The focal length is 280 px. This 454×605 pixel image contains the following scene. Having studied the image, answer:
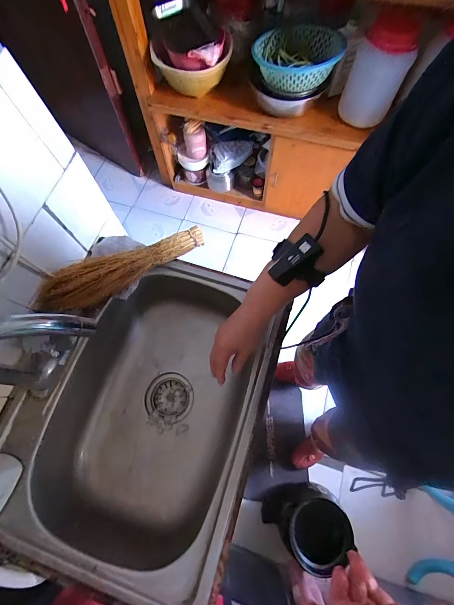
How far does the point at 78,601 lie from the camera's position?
0.457m

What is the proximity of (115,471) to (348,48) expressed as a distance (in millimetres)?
1343

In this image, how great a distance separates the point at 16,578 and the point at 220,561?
0.283 m

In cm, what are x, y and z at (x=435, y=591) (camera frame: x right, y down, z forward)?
(63.3, 87.9, 84.5)

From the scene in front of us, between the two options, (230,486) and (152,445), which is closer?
(230,486)

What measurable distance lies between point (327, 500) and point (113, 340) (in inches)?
32.16

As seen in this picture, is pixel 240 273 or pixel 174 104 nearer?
pixel 174 104

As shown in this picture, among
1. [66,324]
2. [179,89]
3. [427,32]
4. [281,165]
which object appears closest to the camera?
[66,324]

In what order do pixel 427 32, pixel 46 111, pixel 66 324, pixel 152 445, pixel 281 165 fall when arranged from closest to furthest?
pixel 66 324 → pixel 46 111 → pixel 152 445 → pixel 427 32 → pixel 281 165

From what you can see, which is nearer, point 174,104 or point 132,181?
point 174,104

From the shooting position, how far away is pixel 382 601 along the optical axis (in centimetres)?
26.5

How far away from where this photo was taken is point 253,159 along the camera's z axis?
1.286m

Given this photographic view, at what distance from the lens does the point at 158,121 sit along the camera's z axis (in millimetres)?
1111

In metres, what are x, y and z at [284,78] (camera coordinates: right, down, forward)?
(0.183, -0.717, 0.889)

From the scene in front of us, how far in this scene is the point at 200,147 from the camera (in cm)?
123.4

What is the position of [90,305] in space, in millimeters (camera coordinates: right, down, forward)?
(-258, 6, 522)

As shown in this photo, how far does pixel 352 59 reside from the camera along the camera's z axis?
927 mm

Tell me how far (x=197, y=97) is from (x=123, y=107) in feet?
1.195

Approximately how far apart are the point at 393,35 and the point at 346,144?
11.06 inches

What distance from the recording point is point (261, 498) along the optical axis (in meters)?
0.986

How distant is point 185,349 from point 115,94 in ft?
3.565

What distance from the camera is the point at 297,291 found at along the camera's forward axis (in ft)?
1.350

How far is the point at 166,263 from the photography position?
0.556 m
